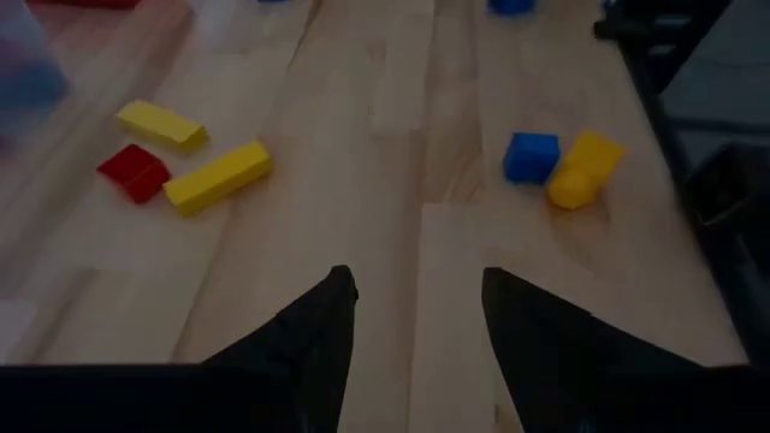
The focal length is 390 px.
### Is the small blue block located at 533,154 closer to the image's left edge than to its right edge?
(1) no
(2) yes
(1)

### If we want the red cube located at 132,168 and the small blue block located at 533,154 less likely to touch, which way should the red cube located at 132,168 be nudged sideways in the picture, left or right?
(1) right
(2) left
(2)

